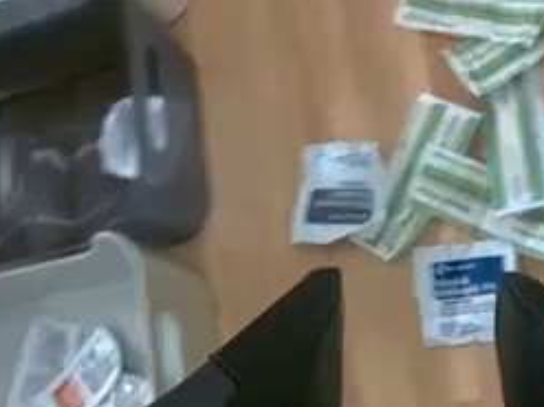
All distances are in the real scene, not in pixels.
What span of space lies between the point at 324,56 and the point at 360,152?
0.209ft

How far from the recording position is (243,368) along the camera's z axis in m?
0.074

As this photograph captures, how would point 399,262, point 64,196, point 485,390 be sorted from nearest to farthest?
1. point 485,390
2. point 399,262
3. point 64,196

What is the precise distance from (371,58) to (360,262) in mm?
113

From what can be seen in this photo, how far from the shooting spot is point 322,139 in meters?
0.390

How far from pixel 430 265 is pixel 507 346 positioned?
258 mm

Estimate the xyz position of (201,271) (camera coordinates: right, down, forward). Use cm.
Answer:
(-3.7, 3.8, 40.5)

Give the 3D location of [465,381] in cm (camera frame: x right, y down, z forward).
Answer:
(9.3, 8.5, 33.3)

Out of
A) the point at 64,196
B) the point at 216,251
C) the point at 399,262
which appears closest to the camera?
the point at 399,262

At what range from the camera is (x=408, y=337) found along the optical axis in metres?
0.348

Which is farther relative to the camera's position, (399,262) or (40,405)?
(40,405)

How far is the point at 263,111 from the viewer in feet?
1.344

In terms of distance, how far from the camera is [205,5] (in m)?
0.441

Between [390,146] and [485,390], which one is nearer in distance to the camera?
[485,390]

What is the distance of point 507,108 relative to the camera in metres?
0.345

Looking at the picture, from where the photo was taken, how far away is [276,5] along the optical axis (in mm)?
420

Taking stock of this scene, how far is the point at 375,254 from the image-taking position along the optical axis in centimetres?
36.2

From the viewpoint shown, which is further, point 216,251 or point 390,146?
point 216,251

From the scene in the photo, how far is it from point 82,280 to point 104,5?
15.0 cm

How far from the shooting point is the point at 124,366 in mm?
408

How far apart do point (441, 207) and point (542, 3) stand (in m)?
0.117

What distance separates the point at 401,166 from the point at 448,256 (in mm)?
53

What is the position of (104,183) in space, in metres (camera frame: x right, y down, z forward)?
(-0.097, -0.012, 0.441)
